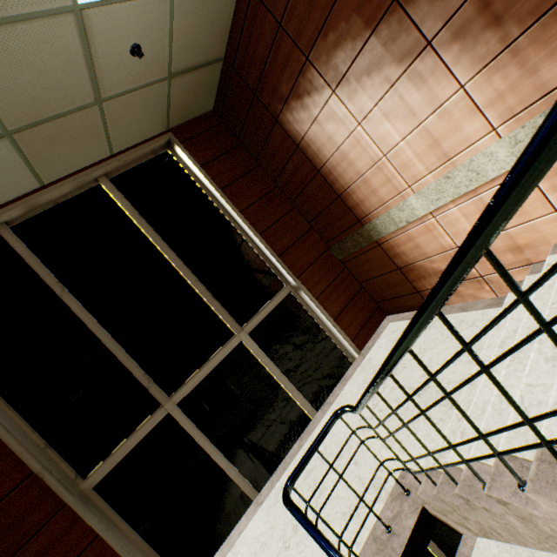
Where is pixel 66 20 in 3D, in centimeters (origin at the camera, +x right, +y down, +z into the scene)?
(-184, -225, 242)

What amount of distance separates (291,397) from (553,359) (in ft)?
11.3

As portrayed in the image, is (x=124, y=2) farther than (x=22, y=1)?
Yes

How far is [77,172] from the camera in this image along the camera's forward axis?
13.0 feet

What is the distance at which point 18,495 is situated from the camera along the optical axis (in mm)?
2947

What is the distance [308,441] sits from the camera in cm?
398

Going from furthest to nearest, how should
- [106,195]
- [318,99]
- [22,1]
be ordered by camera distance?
[106,195]
[318,99]
[22,1]

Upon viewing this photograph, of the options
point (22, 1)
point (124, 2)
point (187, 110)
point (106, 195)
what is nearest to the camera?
point (22, 1)

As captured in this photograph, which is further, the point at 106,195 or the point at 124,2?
the point at 106,195

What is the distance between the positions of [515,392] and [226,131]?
5341 millimetres

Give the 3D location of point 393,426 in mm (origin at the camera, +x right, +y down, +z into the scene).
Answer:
(1291, 1661, 3117)

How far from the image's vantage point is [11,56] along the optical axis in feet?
7.73

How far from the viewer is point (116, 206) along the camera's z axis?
420 cm

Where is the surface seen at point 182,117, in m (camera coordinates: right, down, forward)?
(-1.60, -2.67, 4.62)

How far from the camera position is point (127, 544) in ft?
10.5

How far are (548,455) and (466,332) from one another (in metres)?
2.61

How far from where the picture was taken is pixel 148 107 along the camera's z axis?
391cm

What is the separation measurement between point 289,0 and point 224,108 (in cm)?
204

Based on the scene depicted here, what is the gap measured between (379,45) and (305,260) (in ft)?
10.0

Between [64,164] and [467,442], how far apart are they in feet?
16.4

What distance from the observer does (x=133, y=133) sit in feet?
13.5

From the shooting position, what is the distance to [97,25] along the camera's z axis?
8.63 feet

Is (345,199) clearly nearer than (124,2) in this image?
No
